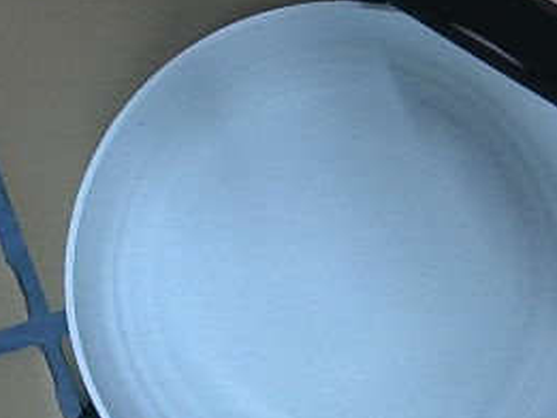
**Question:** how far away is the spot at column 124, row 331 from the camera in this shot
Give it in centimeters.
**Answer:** 36.6

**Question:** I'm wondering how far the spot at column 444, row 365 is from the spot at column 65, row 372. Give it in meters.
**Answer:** 0.156

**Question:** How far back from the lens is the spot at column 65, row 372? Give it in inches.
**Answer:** 16.2

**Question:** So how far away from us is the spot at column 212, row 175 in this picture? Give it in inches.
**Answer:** 14.9

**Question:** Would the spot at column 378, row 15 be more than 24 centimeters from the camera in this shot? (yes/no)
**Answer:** Yes.

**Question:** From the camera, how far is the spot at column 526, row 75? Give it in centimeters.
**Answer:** 33.7

